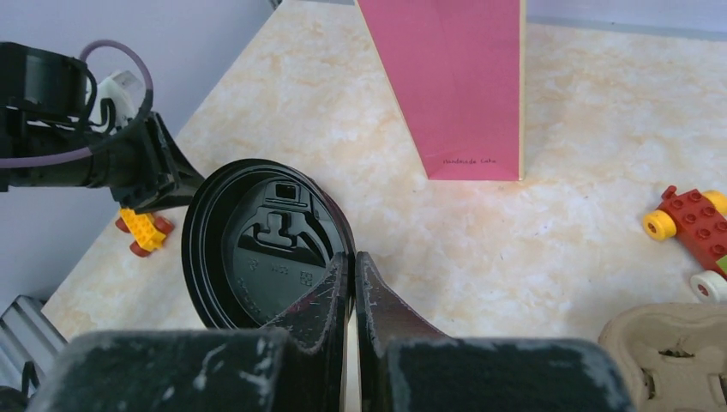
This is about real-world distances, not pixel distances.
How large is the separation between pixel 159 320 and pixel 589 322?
51.0cm

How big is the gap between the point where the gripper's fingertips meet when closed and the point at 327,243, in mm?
17

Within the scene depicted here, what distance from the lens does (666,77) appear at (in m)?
0.428

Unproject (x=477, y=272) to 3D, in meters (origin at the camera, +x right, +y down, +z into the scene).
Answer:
(0.122, 0.068, 0.396)

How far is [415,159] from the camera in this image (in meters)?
0.483

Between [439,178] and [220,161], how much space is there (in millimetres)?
354

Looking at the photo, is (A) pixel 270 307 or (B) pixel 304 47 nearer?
(A) pixel 270 307

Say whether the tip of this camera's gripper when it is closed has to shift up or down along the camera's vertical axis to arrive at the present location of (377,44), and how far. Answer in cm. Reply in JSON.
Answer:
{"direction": "up", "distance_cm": 14.7}

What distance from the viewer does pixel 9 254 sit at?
1.862 ft

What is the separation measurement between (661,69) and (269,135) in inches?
20.75

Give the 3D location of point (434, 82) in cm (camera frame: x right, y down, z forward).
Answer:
(6.0, -10.7, 31.4)

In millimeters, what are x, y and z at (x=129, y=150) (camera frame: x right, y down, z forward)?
(-250, -61, 391)

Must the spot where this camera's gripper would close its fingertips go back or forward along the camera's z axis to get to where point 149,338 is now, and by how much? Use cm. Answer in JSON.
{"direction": "back", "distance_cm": 11.6}

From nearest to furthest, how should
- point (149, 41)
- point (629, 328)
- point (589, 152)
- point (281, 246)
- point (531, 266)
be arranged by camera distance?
point (281, 246) → point (629, 328) → point (531, 266) → point (589, 152) → point (149, 41)

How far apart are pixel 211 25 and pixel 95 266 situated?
0.478m

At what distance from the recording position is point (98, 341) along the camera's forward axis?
0.108ft

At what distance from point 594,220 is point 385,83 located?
0.339 metres

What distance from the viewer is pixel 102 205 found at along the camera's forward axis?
0.650 meters

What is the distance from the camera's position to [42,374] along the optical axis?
511mm

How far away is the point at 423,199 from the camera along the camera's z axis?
45.4 cm

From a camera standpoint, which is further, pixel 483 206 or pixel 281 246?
pixel 483 206

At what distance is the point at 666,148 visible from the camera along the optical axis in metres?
0.391

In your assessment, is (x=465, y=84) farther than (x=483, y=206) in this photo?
No

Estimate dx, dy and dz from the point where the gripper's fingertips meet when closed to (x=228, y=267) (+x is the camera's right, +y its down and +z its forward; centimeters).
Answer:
(-6.3, 0.9, 3.4)

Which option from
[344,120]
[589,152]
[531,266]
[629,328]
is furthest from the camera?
[344,120]

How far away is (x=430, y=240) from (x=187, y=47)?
58.4 cm

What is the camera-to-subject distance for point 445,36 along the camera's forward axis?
268 millimetres
